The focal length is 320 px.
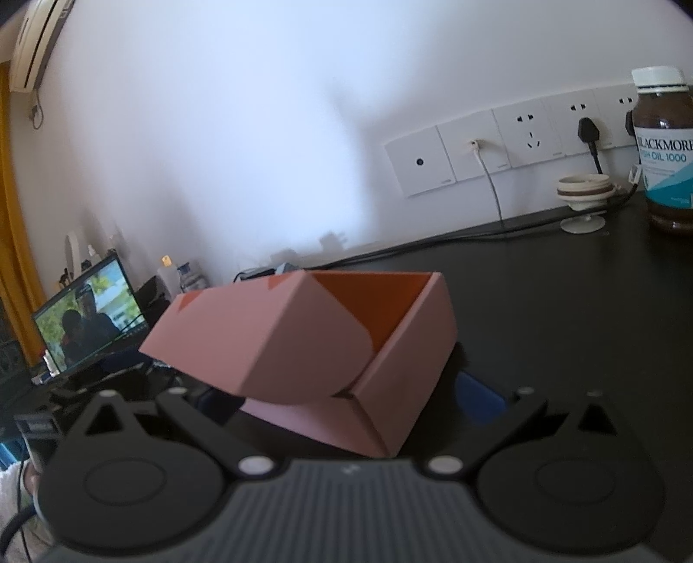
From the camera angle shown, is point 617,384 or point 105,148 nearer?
point 617,384

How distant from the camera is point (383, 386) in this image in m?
0.15

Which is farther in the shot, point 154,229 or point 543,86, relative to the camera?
point 154,229

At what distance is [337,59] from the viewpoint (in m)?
0.40

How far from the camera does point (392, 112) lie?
421 mm

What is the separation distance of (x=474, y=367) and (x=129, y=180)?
98.3 cm

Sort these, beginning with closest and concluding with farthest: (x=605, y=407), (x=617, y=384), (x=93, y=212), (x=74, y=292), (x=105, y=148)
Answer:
(x=605, y=407) → (x=617, y=384) → (x=74, y=292) → (x=105, y=148) → (x=93, y=212)

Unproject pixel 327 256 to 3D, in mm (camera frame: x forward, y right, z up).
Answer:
(595, -40, 70)

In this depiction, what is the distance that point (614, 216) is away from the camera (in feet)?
0.91

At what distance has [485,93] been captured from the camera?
35.1cm

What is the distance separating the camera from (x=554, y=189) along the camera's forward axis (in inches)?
14.65

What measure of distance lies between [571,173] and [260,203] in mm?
548

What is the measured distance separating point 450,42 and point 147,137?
2.380ft

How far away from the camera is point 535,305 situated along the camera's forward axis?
0.23 m

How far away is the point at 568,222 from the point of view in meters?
0.32

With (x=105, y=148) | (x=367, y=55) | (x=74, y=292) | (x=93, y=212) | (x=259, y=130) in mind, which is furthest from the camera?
(x=93, y=212)

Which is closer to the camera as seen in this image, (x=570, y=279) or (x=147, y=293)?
(x=570, y=279)

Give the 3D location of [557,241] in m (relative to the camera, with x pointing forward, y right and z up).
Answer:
(0.295, 0.229, 0.057)

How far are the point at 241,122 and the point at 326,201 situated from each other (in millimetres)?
236

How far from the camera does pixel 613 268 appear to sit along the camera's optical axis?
0.21 metres

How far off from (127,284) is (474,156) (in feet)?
2.50

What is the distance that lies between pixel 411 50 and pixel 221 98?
374 millimetres

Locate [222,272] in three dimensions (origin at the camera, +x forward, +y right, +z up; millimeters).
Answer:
(738, -307, 52)
